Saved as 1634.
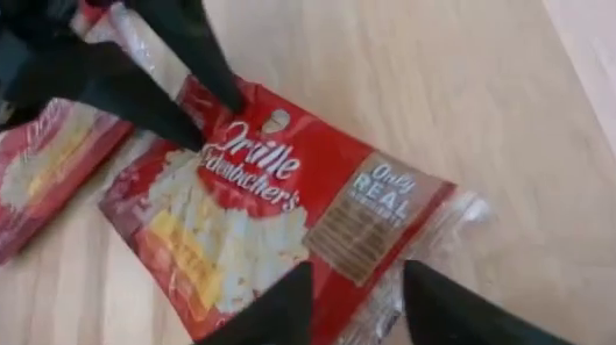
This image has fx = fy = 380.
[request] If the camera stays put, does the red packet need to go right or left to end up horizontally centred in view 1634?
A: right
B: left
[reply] A
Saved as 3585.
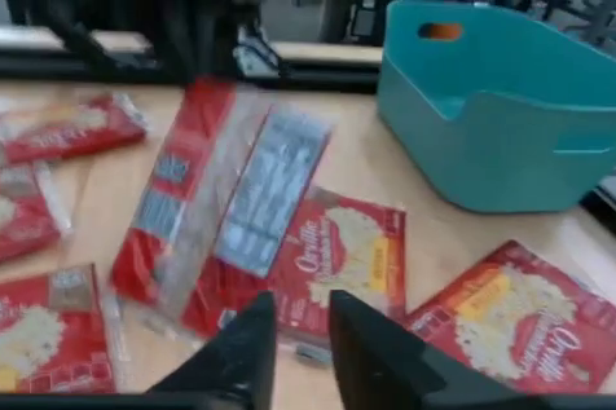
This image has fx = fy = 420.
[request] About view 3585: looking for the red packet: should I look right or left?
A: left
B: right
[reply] B
